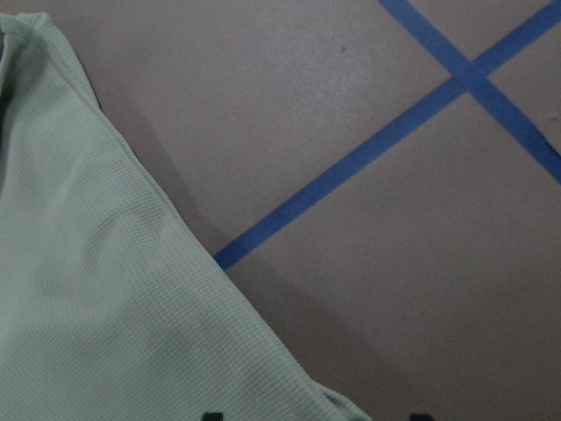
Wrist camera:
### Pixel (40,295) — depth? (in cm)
20.8 cm.

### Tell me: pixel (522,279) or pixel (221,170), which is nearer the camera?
Pixel (522,279).

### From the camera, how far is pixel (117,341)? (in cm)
18.6 cm.

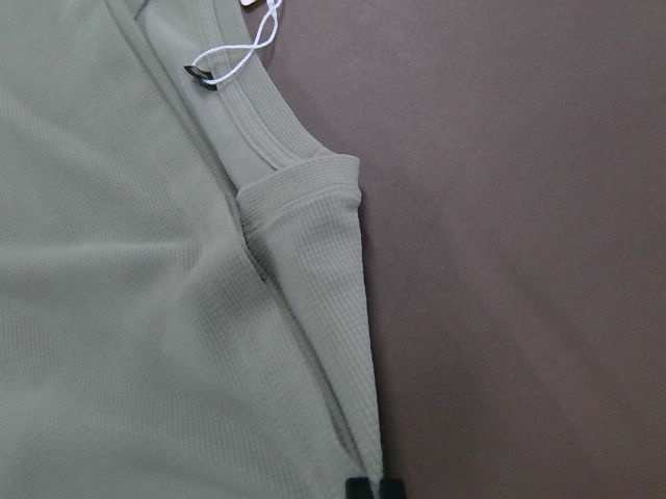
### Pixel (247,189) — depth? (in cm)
22.2 cm.

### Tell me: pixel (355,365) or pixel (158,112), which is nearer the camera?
Pixel (355,365).

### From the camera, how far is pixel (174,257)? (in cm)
23.3 cm.

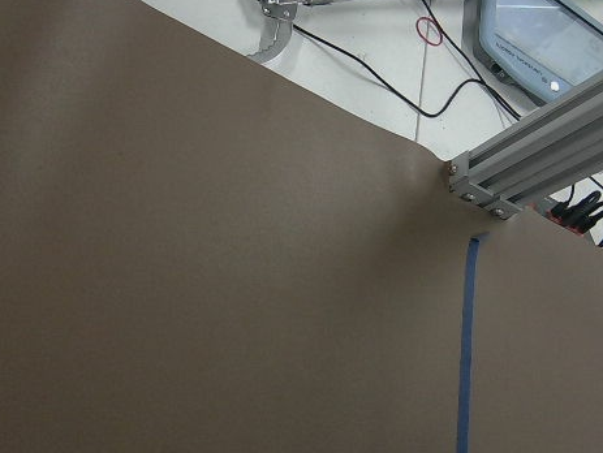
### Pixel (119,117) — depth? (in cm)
37.4 cm.

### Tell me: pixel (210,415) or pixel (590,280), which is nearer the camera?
Pixel (210,415).

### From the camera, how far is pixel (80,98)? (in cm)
36.5 cm.

